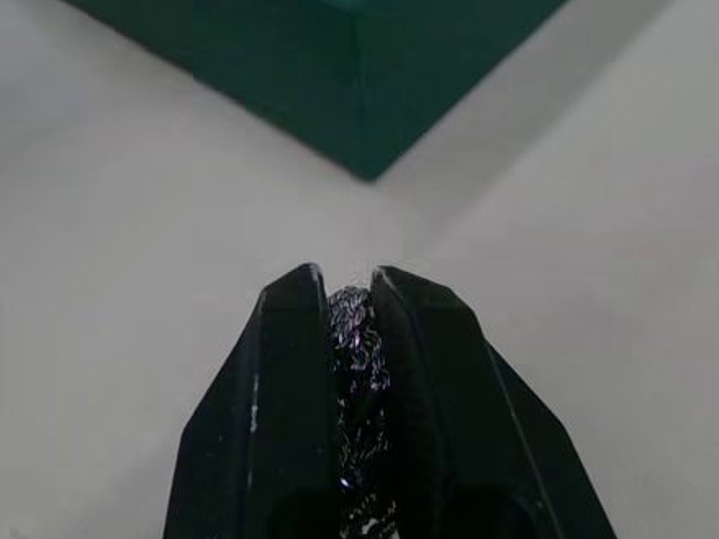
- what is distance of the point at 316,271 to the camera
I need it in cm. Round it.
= 9
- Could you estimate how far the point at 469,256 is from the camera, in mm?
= 167
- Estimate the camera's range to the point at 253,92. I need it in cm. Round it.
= 18
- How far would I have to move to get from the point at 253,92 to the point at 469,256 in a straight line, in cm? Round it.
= 8
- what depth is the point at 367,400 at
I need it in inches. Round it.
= 3
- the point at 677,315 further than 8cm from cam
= Yes.
